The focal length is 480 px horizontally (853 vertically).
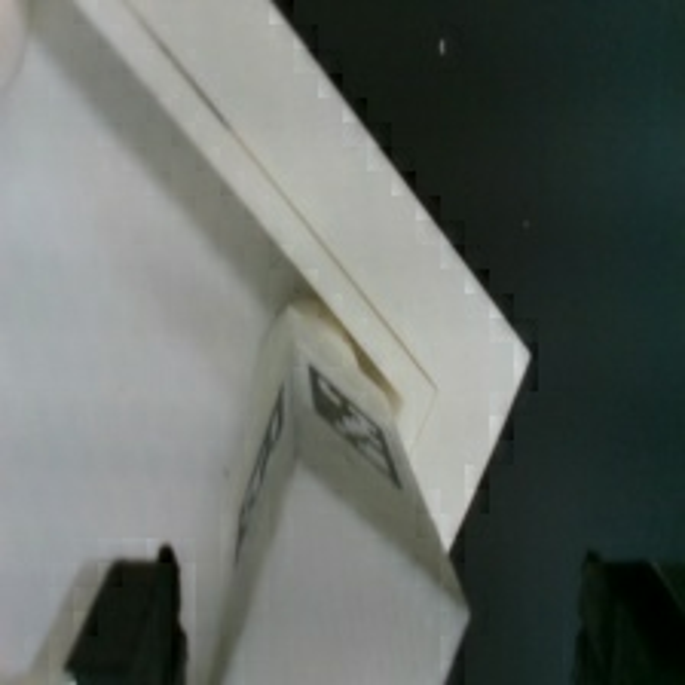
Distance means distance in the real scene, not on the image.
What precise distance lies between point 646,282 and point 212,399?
15.4 cm

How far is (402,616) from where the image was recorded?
73 millimetres

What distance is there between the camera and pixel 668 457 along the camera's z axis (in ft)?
0.605

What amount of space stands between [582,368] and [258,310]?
0.379 feet

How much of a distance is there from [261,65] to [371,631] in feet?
0.272

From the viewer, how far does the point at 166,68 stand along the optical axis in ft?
0.384

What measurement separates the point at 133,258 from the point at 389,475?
95 millimetres

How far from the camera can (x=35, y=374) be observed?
14.8cm

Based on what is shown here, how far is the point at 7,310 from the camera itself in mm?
145

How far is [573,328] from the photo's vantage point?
0.172 metres

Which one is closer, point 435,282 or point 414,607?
point 414,607

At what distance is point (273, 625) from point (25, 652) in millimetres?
134

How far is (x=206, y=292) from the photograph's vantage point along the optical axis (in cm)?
15.1

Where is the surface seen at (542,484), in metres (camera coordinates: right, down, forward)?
(0.072, 0.031, 0.179)

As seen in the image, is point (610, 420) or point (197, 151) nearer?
point (197, 151)

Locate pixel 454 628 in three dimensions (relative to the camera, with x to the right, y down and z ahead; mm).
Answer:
(16, 25, 74)

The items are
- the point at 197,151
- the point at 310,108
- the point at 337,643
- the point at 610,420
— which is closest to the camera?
the point at 337,643

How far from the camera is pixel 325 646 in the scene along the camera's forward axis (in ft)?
0.236

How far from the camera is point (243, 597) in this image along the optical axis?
3.01 inches

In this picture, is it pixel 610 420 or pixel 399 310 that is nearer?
pixel 399 310

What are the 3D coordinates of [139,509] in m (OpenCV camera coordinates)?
(-0.068, 0.031, 0.157)

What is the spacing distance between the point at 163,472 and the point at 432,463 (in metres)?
0.086

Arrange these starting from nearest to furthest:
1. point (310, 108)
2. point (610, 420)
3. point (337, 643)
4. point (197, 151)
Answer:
point (337, 643)
point (310, 108)
point (197, 151)
point (610, 420)
